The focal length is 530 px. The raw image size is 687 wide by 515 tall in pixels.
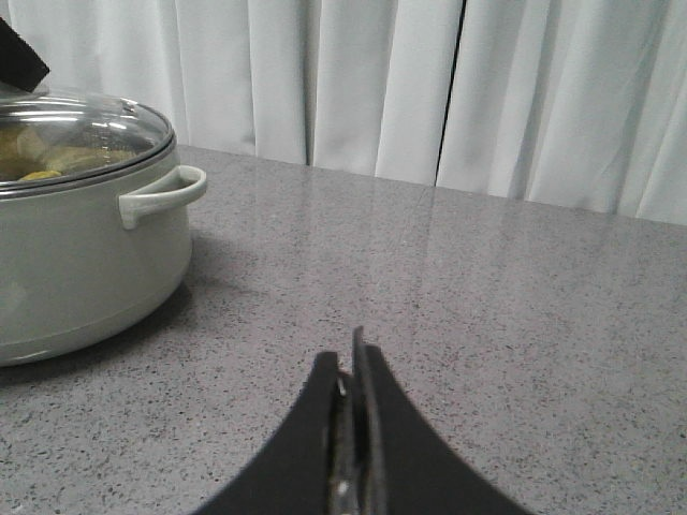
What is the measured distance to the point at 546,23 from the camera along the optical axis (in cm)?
64.1

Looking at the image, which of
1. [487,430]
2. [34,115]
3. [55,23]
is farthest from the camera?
[55,23]

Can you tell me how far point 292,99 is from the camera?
778 millimetres

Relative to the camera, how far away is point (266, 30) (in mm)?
739

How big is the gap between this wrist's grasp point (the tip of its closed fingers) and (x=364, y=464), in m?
0.030

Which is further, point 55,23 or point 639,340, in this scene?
point 55,23

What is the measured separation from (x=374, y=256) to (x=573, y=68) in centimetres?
34.6

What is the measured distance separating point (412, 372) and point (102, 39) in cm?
74.6

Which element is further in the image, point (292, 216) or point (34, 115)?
point (292, 216)

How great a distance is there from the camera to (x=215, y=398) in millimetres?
360

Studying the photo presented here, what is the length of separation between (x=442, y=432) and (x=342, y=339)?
0.375 feet

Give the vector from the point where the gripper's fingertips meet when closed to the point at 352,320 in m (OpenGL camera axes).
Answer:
(0.008, -0.032, -0.335)

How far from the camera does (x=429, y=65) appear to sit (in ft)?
2.295

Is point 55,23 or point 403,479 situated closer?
point 403,479

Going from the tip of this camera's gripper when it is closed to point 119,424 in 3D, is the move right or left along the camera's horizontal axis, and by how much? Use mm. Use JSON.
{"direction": "left", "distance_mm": 142}

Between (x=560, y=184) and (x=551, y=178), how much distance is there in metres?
0.015

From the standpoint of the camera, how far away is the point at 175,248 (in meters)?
0.418

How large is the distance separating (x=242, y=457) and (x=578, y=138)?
578 mm

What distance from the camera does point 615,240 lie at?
2.083ft

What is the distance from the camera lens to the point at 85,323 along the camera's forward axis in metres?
0.363

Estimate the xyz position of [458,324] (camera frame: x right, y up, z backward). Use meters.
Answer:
(0.102, -0.068, -0.457)

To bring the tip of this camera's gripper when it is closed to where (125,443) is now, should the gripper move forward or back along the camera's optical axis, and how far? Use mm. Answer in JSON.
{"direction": "forward", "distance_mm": 205}

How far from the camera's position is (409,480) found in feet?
0.222

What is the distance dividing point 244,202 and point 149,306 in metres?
0.286

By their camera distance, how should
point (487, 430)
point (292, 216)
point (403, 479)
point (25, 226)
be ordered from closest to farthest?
1. point (403, 479)
2. point (25, 226)
3. point (487, 430)
4. point (292, 216)

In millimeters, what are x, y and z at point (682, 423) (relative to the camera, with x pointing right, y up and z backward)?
(235, -123, -367)

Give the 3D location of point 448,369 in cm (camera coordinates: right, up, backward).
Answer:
(8.2, -9.4, -40.2)
